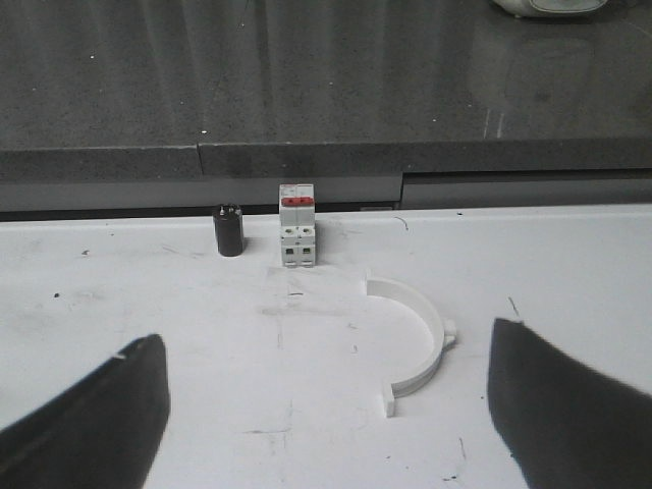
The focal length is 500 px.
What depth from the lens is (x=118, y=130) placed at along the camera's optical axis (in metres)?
0.549

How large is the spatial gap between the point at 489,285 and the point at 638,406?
44.0cm

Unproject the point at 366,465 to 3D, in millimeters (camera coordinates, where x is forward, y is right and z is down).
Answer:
(360, 31, 166)

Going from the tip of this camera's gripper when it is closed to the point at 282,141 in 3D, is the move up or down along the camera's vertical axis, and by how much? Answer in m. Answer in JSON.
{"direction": "up", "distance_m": 0.129}

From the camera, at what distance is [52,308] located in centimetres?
47.6

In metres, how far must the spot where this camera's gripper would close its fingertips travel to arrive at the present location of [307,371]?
0.318

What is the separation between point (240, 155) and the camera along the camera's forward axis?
534 mm

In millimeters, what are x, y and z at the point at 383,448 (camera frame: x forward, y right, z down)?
(370, 44, 158)

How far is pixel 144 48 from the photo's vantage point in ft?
2.469

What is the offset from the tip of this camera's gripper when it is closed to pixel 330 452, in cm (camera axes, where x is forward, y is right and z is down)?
(25.1, 0.3, 12.8)

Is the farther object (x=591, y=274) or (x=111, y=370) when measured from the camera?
(x=591, y=274)

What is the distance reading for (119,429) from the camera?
0.302 ft

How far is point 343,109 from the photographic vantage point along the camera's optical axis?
59.1 centimetres

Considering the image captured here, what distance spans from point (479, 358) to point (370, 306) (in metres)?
0.107

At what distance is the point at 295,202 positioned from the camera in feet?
1.616

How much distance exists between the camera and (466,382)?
41.5 cm

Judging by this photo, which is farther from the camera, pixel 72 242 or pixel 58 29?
pixel 58 29

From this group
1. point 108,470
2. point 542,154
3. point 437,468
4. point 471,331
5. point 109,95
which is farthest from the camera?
point 109,95

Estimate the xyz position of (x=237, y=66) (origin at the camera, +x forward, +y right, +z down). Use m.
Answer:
(0.697, -0.118, -0.230)

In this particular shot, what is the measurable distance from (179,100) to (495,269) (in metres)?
0.414

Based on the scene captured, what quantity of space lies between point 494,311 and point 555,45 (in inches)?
19.23

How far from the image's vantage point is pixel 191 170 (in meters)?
0.541

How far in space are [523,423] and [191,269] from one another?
45.3 cm

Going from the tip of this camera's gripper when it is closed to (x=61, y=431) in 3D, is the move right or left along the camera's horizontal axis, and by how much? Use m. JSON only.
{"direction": "left", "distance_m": 0.042}

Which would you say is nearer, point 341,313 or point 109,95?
point 341,313

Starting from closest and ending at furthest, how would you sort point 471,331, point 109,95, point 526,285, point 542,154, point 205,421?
point 205,421 < point 471,331 < point 526,285 < point 542,154 < point 109,95

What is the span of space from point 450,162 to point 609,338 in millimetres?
228
